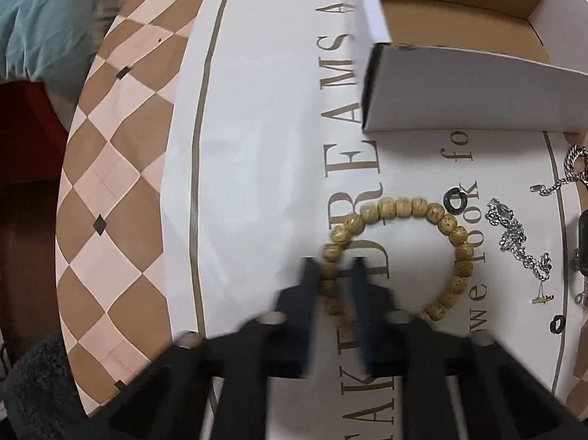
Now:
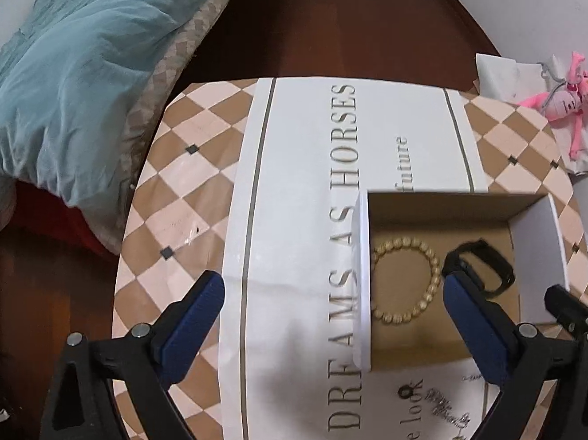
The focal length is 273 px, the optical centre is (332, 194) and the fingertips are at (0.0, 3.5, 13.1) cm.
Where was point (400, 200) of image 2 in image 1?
out of view
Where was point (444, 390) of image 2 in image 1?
[513, 206]
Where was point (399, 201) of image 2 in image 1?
out of view
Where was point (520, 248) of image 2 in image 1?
[553, 40]
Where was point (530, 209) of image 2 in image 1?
out of view
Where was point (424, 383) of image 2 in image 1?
[480, 188]
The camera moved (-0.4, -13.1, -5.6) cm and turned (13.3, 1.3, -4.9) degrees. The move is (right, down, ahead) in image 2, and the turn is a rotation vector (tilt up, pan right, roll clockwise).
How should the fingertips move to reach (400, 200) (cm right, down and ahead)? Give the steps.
In image 1: out of view, so can't triangulate
Depth by eye ≈ 19.7 cm
Right of the camera = (x − centre x) × depth ÷ focal length = (400 − 332) × 19.7 ÷ 273 = 4.9 cm
Down from the camera = (y − centre y) × depth ÷ focal length = (200 − 194) × 19.7 ÷ 273 = 0.4 cm
Offset = (right, down, depth) − fingertips = (4.9, 0.4, 19.7) − (0.0, 3.5, 13.1) = (4.9, -3.1, 6.6) cm
Would closing now pinch that exact spot? no
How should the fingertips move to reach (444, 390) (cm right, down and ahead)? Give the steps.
In image 1: (513, 206)
Lens distortion: too large to triangulate
Depth by eye ≈ 18.3 cm
Right of the camera ≈ 10.1 cm
Down from the camera ≈ 17.7 cm
Offset = (right, down, depth) − fingertips = (10.1, 17.7, 18.3) − (0.0, 3.5, 13.1) = (10.1, 14.2, 5.2) cm
Would closing now pinch that exact spot? no
